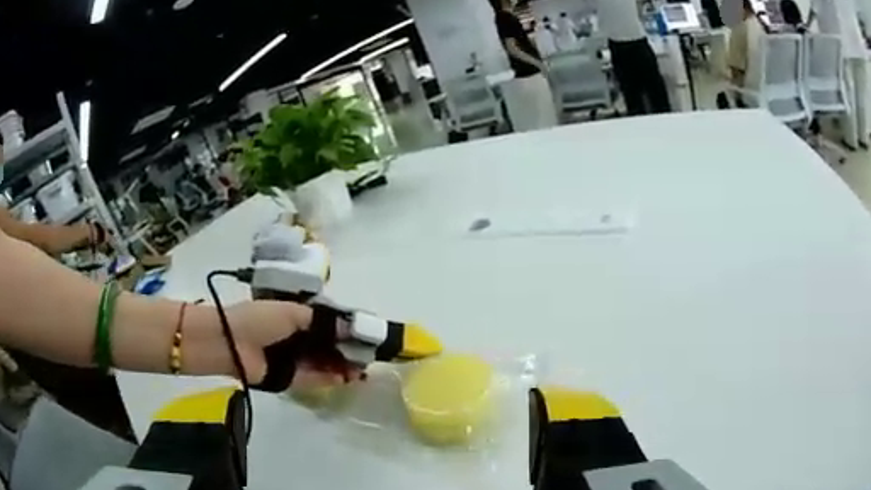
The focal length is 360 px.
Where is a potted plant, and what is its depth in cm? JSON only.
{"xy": [300, 155], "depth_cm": 80.1}
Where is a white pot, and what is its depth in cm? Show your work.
Pixel: (322, 199)
Edges: (298, 213), (347, 190)
Size in the image = sqrt((347 - 298)**2 + (213 - 190)**2) = 54 px
True size ~ 13.7 cm
Depth = focal length * true size / size in the image = 360 * 13.7 / 54 = 91.3 cm
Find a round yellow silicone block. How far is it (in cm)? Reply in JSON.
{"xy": [446, 390], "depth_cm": 26.5}
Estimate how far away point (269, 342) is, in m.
0.268
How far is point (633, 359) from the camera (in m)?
0.243
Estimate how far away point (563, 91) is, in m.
2.765
